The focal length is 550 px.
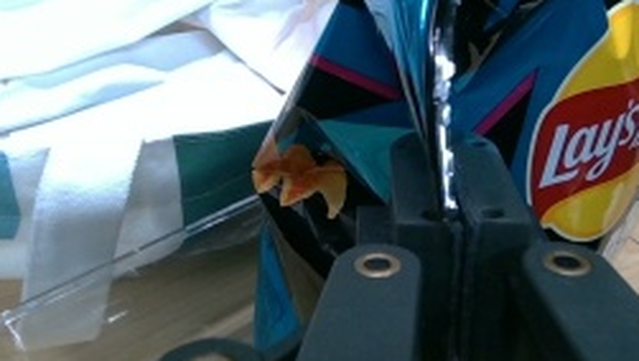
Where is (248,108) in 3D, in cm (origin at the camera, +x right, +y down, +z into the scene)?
(-4.4, -4.6, 35.2)

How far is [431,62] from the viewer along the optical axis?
8.9 cm

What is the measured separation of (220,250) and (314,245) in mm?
154

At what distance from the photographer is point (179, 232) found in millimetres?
201

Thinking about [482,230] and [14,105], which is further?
[14,105]

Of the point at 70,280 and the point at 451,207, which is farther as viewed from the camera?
the point at 70,280

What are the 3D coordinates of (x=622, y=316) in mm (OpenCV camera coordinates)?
(34, 15, 60)

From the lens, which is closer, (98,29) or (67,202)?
(67,202)

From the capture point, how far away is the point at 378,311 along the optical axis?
0.212ft

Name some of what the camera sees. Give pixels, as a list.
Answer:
- chips bag [591, 95]

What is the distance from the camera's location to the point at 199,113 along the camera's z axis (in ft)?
1.125

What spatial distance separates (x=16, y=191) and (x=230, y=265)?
12.0cm

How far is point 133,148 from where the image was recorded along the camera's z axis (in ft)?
0.576

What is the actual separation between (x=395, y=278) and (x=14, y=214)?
150mm

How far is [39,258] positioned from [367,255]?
0.128m

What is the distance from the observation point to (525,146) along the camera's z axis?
127 mm

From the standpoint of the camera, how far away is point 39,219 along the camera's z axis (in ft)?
0.542

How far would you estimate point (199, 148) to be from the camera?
190 mm
